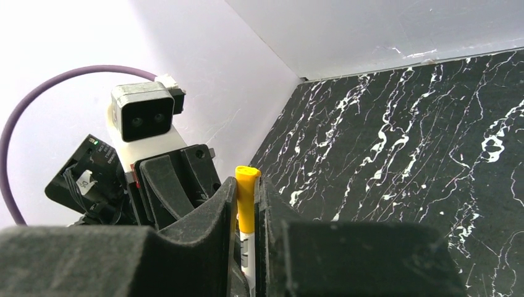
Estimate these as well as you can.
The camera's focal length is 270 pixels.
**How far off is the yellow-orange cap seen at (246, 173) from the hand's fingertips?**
Roughly 0.7cm.

